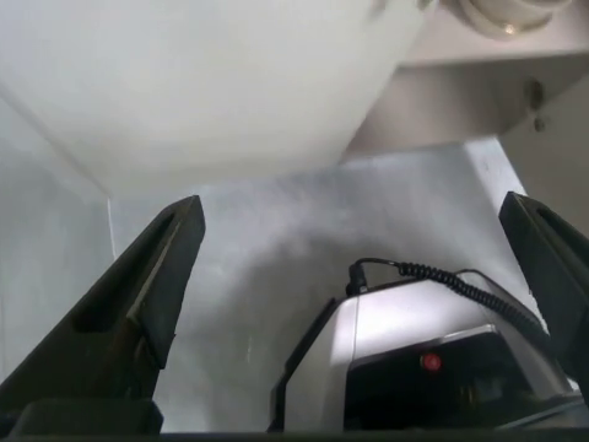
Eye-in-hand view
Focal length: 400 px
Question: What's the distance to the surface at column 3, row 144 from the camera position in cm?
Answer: Approximately 36.8 centimeters

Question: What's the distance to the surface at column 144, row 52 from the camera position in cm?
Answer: Approximately 31.8 centimeters

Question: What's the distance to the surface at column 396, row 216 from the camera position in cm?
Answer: Approximately 88.3 centimeters

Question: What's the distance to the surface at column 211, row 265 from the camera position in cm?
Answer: Approximately 80.5 centimeters

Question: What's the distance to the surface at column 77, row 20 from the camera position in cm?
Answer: Approximately 27.6 centimeters

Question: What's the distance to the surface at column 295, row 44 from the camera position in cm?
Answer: Approximately 35.0 centimeters

